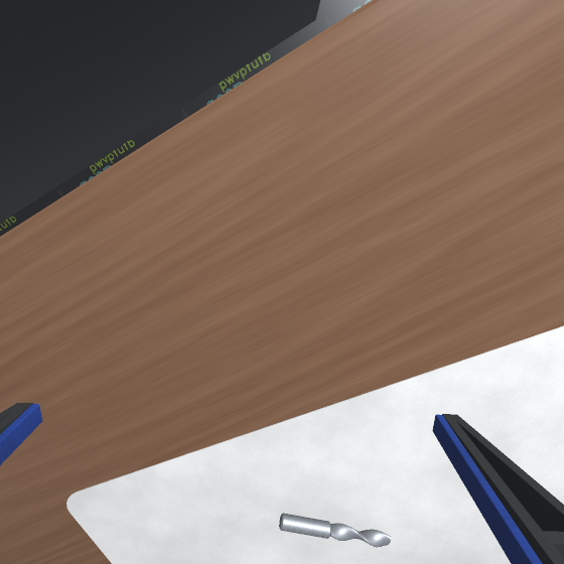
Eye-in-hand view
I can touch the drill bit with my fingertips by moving 43 millimeters to the right, 177 millimeters down and 115 millimeters forward.
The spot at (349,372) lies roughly 142 millimeters from the fingertips.
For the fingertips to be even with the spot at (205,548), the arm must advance 124 millimeters.
